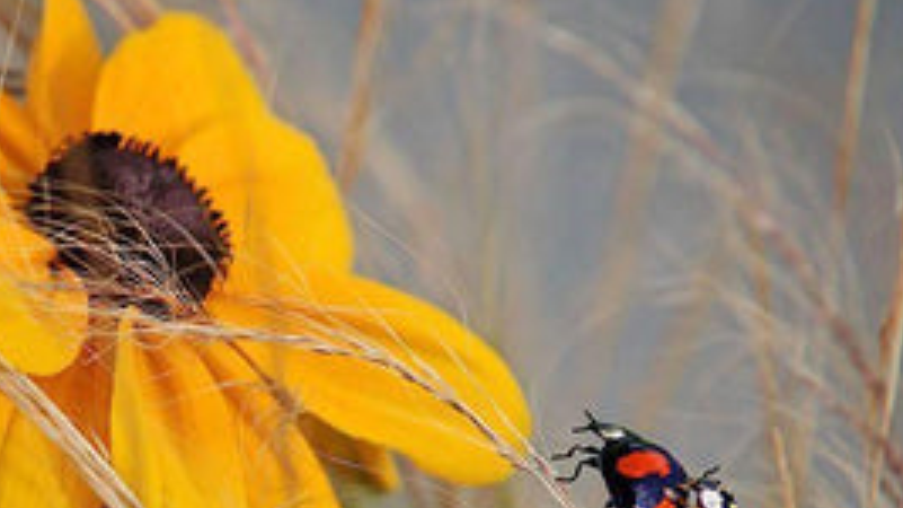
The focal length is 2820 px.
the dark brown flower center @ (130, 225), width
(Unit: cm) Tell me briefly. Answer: Just about 1.4cm.
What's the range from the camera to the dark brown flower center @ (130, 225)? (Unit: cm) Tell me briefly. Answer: Somewhere near 18.4cm.
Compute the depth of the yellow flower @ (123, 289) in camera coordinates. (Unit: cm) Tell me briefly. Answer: Somewhere near 17.5cm.
